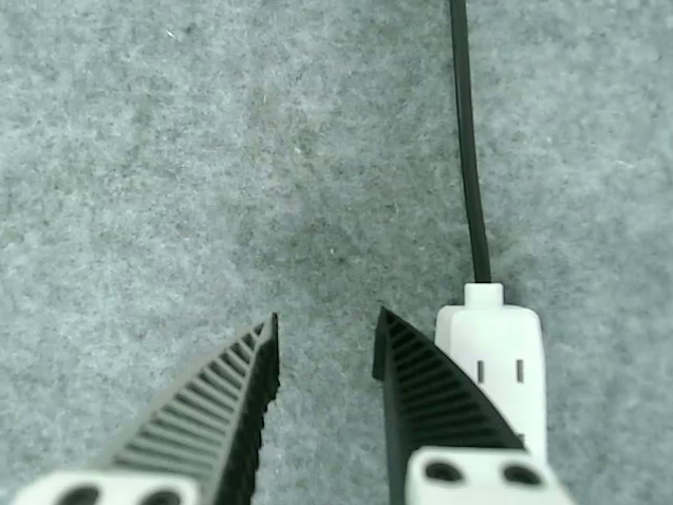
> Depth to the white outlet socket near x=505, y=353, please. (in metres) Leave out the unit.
0.142
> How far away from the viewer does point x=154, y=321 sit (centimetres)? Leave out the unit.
16.5
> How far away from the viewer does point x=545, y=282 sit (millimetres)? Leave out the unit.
169
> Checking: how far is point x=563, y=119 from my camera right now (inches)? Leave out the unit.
6.4
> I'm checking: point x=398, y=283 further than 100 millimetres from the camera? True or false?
True.
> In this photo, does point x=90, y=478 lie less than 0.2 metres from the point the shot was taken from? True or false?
True.
